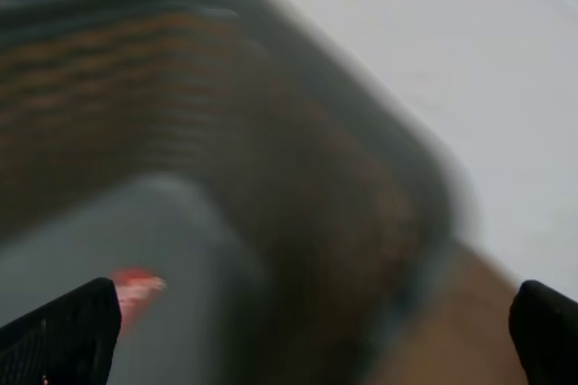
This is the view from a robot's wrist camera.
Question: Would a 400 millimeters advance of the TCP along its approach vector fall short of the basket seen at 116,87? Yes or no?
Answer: no

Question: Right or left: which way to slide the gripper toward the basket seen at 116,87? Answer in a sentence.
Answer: From the hand's current position, the basket seen at 116,87 is to the left.

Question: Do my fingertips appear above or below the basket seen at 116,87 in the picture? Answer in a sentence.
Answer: The fingertips appear below the basket seen at 116,87 in the picture.

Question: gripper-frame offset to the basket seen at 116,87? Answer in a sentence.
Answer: The fingertips will meet the basket seen at 116,87 after a gripper-frame move of 163 millimeters to the left, 26 millimeters down and 259 millimeters forward.

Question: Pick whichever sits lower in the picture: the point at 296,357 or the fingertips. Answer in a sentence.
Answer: In the picture, the point at 296,357 appears lower than the fingertips.

